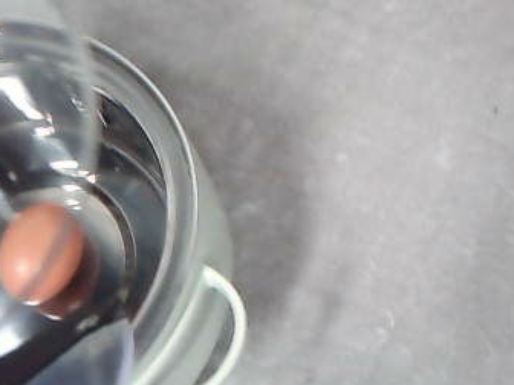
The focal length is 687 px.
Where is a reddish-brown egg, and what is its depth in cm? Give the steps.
Position in the image: (45, 254)
Opposite edges: (17, 298), (62, 208)
Size in pixels = √((62 − 17)² + (298 − 208)²) = 101 px
Physical size ≈ 5.5 cm
Depth = focal length × physical size ÷ size in pixels = 687 × 5.5 ÷ 101 = 37.4 cm
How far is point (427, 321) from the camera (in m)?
0.458
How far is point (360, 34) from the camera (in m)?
0.544
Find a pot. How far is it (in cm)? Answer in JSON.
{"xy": [204, 262], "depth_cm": 34.4}
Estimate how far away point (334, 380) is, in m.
0.442
